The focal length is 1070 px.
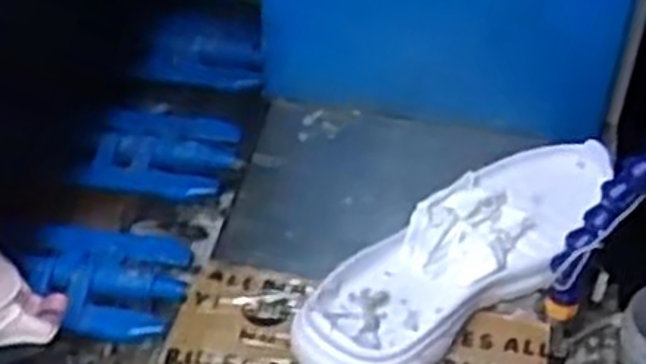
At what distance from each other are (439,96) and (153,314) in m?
0.313

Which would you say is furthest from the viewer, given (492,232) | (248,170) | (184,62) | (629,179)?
(184,62)

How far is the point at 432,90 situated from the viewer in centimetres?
92.2

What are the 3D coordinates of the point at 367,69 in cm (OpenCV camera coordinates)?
(3.8, -9.4, 90.3)

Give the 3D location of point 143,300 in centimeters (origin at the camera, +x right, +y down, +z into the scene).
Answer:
(-12.9, 8.5, 79.1)

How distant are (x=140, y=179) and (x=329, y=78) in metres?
0.175

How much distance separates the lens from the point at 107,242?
81.6 cm

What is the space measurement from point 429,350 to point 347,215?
0.153 meters

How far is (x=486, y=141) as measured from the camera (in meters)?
0.867

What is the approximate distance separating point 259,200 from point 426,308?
0.174 metres

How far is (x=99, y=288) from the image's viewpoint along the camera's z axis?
794 millimetres

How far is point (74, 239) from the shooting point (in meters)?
0.820

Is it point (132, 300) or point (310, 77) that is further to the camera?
point (310, 77)

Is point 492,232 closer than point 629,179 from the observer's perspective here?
No

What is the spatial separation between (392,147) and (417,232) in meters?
0.117

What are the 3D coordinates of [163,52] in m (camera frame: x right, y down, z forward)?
(-0.138, -0.114, 0.966)

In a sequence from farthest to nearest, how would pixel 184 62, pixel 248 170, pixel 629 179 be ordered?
pixel 184 62
pixel 248 170
pixel 629 179

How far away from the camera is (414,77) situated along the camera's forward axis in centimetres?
91.2

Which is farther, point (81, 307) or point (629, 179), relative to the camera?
point (81, 307)

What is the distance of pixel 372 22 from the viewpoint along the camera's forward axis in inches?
34.39

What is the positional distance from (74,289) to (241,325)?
0.144 metres

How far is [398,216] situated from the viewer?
2.611 ft

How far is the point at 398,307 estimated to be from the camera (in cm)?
72.0
